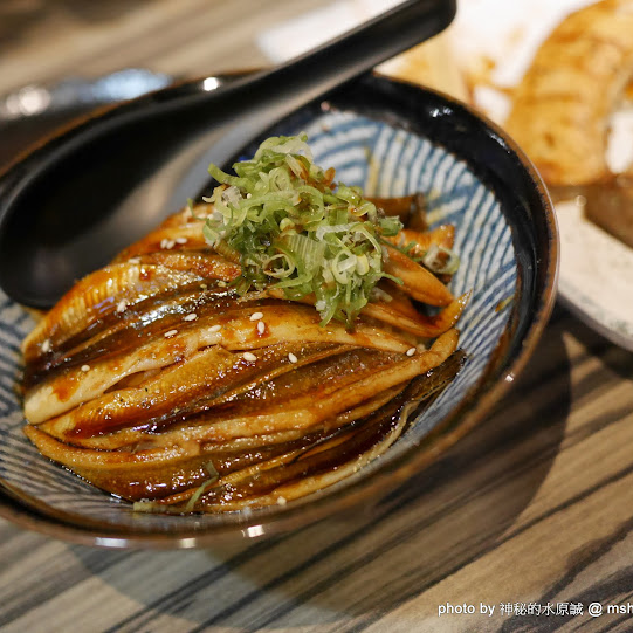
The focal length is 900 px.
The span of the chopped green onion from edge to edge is 49 millimeters.
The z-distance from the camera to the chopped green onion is 218 millimeters.
